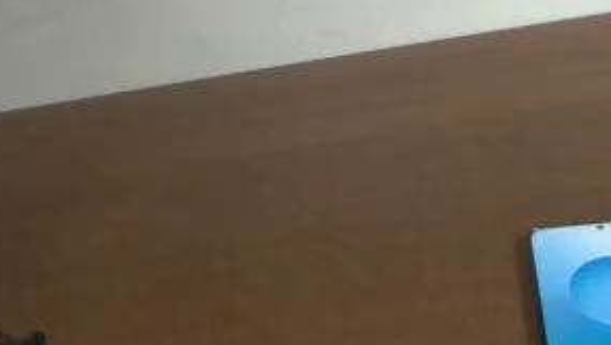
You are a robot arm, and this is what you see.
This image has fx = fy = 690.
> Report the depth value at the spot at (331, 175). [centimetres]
46.6 cm
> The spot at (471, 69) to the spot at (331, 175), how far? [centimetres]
16.8 cm
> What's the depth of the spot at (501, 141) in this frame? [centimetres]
45.3 cm
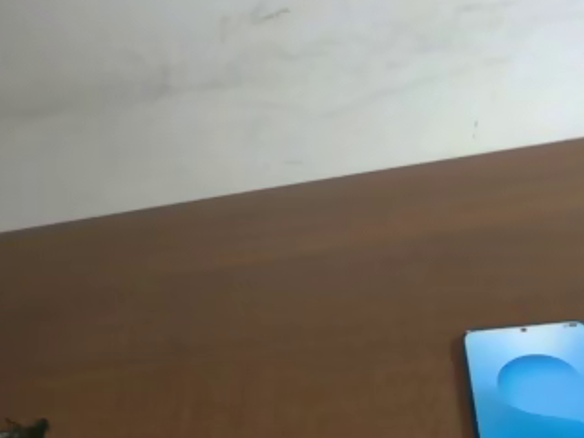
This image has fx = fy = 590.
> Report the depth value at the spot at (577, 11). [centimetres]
54.4 cm
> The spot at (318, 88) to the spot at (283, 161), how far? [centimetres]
8.5 cm
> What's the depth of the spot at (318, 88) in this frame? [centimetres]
59.2 cm
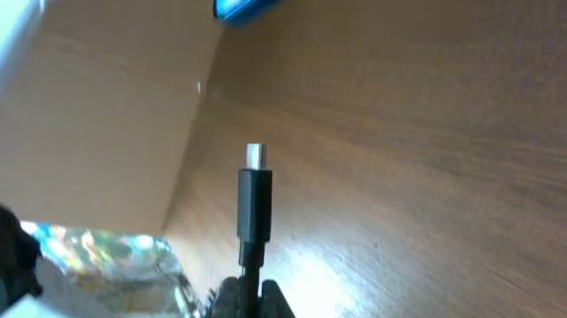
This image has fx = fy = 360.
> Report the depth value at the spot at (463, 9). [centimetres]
36.0 cm
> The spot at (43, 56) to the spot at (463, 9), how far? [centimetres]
73.0 cm
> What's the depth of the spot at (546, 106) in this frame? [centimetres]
28.7 cm
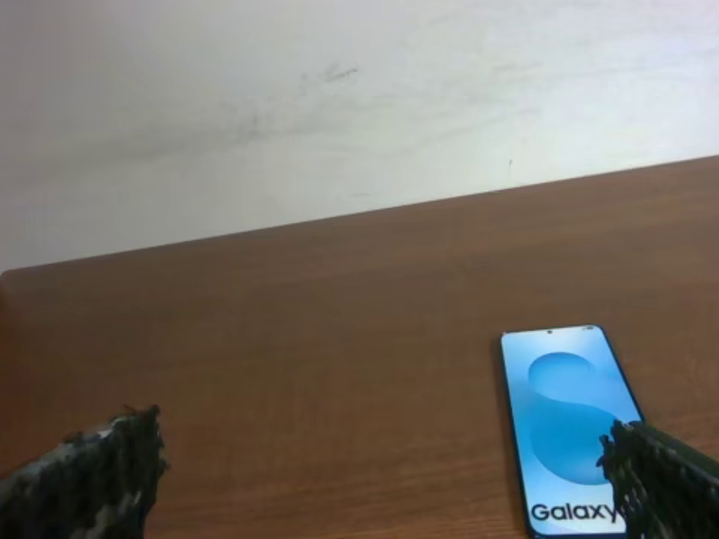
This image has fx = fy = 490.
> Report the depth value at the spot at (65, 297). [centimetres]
59.6 cm
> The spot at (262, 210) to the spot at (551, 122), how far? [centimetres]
37.7 cm
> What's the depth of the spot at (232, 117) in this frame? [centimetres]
58.4 cm
